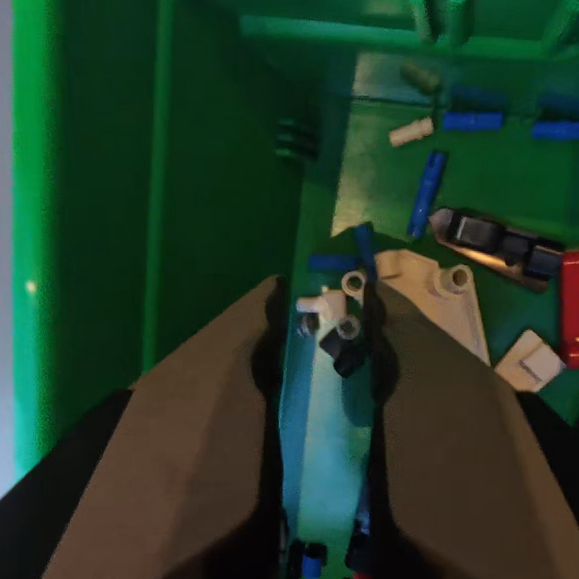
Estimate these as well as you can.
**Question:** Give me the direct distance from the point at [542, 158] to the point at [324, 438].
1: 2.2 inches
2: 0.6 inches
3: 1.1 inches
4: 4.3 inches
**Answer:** 4: 4.3 inches

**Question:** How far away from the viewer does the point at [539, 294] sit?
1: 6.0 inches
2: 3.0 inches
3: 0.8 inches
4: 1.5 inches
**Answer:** 1: 6.0 inches

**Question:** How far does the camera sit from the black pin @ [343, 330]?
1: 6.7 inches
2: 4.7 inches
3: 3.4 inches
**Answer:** 1: 6.7 inches

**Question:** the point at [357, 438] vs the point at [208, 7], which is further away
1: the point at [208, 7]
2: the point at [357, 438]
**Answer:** 2: the point at [357, 438]

